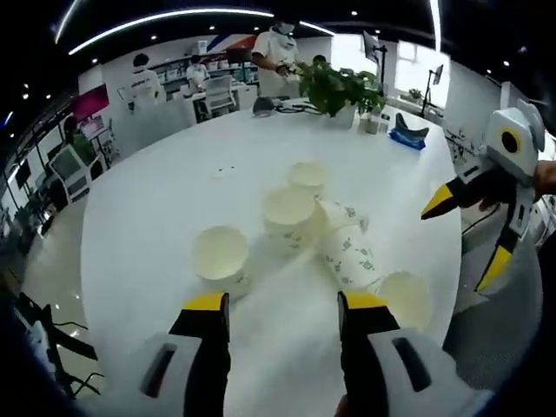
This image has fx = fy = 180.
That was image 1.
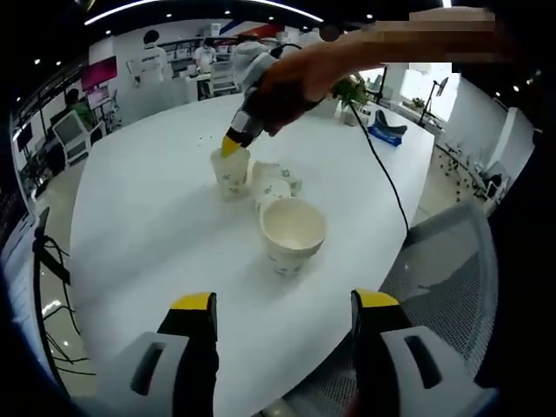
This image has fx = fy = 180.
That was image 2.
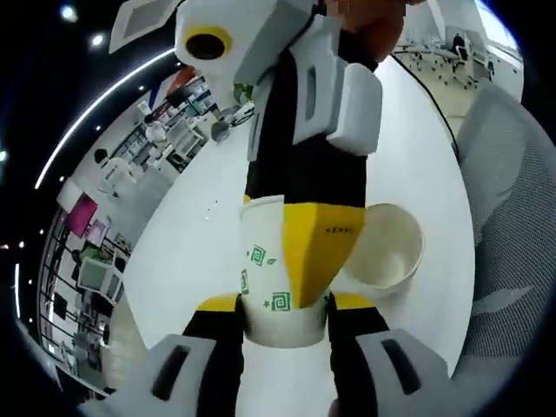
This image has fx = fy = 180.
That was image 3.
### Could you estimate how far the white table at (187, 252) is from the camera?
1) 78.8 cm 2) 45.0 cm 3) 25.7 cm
2

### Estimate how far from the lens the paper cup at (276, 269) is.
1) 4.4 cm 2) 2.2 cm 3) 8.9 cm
3

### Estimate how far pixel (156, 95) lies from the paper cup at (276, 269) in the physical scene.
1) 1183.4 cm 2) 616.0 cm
2

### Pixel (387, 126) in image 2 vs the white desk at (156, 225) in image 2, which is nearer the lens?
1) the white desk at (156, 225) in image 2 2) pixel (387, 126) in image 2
1

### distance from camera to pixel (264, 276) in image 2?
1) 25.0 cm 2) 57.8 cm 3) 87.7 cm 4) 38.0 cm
1

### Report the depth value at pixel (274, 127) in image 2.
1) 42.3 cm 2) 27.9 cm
2

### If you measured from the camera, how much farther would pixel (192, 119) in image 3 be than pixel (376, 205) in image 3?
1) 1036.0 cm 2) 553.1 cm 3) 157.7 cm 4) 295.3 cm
4

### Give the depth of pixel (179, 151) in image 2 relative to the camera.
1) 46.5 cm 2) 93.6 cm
1

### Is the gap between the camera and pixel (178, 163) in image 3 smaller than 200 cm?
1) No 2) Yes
1

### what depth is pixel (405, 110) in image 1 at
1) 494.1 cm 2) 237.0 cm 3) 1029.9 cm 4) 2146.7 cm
2

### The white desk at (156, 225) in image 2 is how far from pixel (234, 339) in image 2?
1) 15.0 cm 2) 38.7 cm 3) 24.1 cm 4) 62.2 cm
3

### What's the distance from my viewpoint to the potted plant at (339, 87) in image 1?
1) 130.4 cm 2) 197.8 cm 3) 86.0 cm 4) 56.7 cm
4

